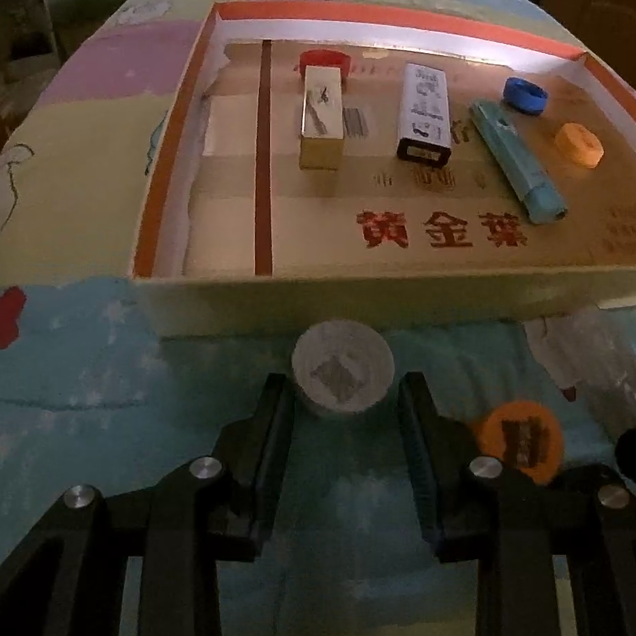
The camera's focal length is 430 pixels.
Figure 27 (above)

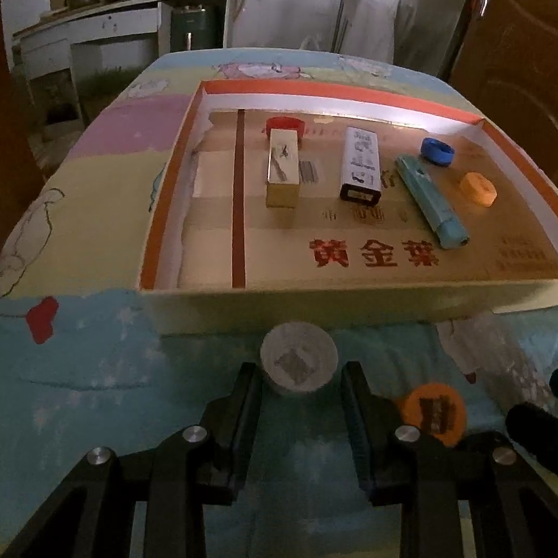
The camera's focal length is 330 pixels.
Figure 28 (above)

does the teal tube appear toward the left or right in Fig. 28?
right
